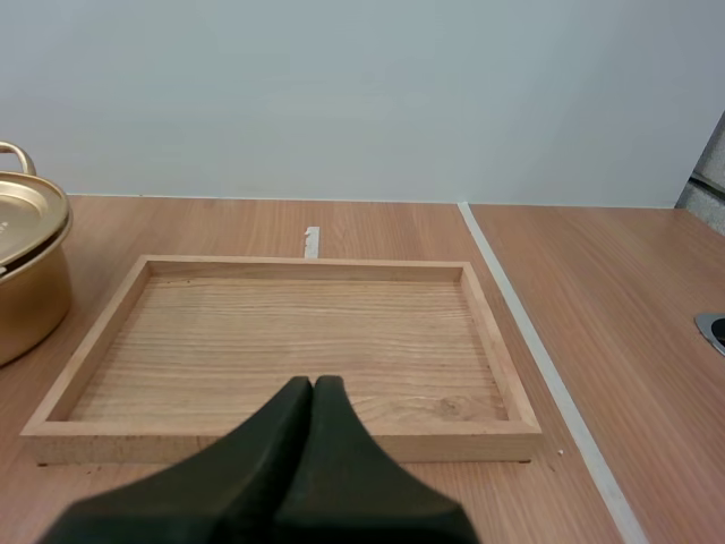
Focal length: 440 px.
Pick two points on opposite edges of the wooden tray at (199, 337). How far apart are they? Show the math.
Actual size ~ 26.0 cm
Edge pixels: (70, 360), (509, 357)
Size in the image = sqrt((509 - 70)**2 + (360 - 357)**2) = 439 px
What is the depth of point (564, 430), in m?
0.257
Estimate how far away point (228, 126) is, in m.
0.432
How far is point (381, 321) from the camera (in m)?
0.316
